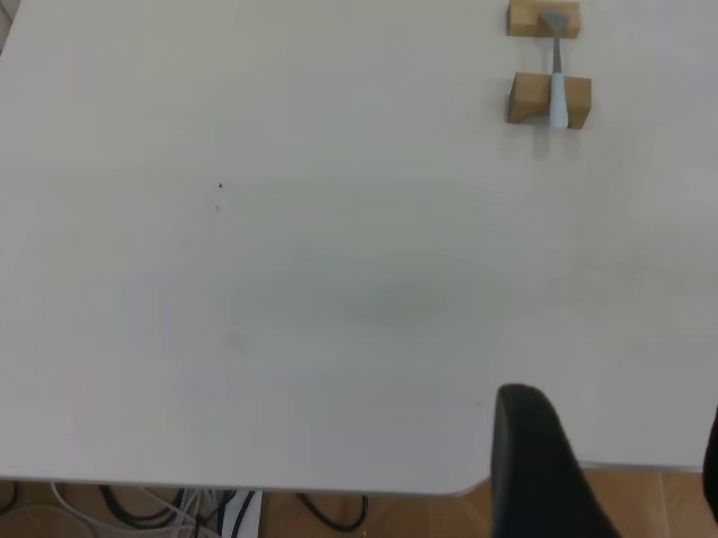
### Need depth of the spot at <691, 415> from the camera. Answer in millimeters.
Looks like 467 mm.

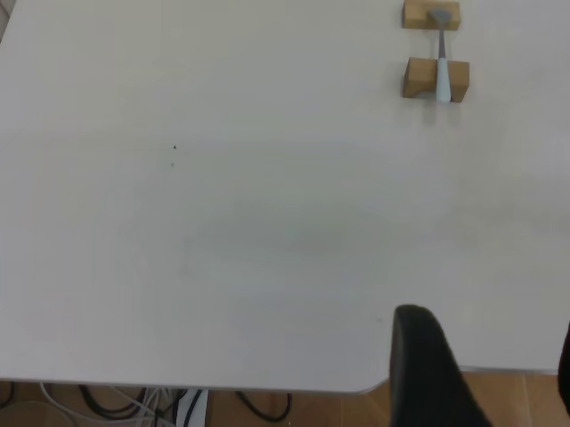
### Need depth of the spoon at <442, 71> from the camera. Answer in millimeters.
Looks like 537 mm.

